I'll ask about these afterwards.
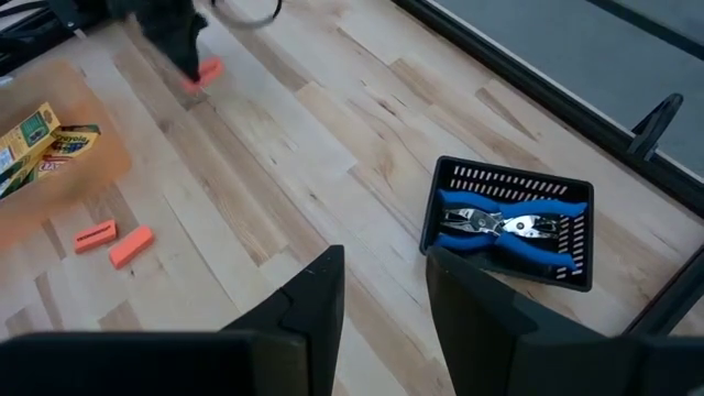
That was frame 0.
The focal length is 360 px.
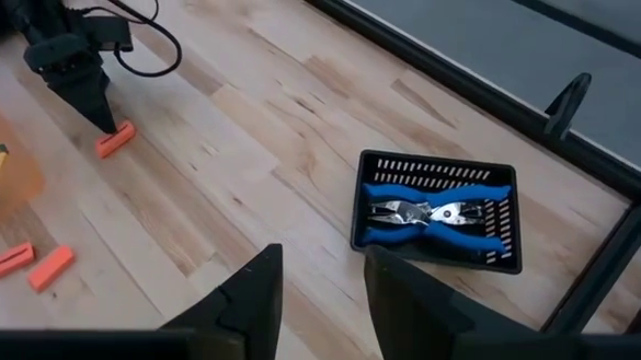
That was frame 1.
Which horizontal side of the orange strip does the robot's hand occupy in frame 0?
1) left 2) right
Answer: 2)
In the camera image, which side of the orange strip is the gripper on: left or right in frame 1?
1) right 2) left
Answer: 1)
